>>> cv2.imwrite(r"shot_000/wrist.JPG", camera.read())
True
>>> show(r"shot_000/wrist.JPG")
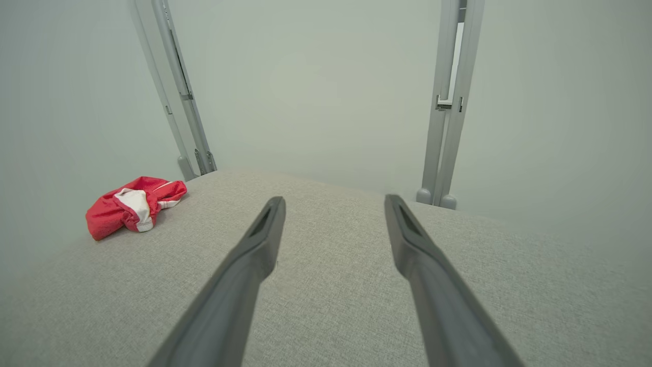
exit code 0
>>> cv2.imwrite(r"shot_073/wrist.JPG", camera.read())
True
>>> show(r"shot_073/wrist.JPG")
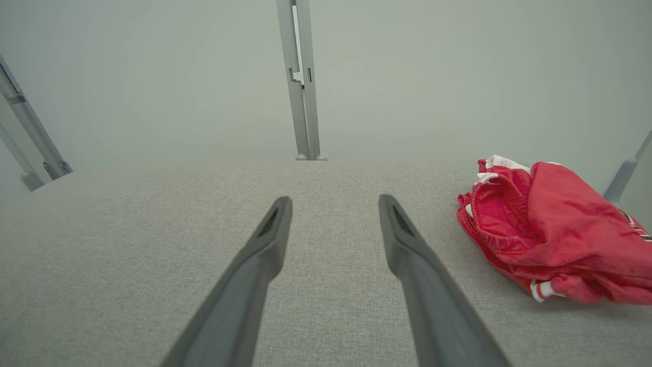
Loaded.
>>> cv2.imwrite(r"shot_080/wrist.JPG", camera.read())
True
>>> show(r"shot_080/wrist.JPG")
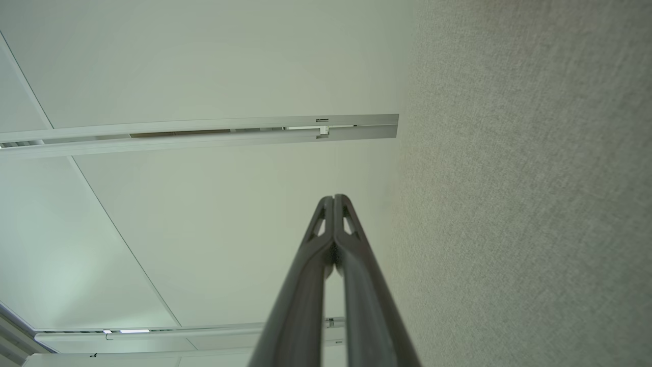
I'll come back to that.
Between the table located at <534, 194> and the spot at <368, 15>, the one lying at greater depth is the spot at <368, 15>.
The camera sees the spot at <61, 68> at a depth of 616 mm.
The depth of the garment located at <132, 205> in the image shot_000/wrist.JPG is 410 mm.
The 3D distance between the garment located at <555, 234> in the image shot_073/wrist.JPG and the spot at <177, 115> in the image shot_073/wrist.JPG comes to 948 mm.
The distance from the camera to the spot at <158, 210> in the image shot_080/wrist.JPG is 872 mm.
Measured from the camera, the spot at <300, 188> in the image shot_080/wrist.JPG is 846 mm away.
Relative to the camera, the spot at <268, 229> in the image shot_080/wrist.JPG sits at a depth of 937 mm.
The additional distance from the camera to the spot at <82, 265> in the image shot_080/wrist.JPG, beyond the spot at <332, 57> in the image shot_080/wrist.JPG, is 383 mm.
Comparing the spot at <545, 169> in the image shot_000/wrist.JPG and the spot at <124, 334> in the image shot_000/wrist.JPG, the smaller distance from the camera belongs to the spot at <124, 334> in the image shot_000/wrist.JPG.
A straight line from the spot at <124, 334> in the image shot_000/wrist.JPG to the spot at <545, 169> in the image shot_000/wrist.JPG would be 793 mm long.
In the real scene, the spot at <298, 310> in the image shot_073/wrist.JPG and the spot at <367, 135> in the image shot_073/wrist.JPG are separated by 606 mm, point to point.
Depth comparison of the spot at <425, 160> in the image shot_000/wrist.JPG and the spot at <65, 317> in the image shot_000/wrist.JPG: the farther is the spot at <425, 160> in the image shot_000/wrist.JPG.
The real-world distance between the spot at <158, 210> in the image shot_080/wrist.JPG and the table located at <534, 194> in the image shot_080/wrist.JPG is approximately 1019 mm.
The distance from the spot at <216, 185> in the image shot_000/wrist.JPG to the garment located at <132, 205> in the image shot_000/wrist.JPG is 176 mm.
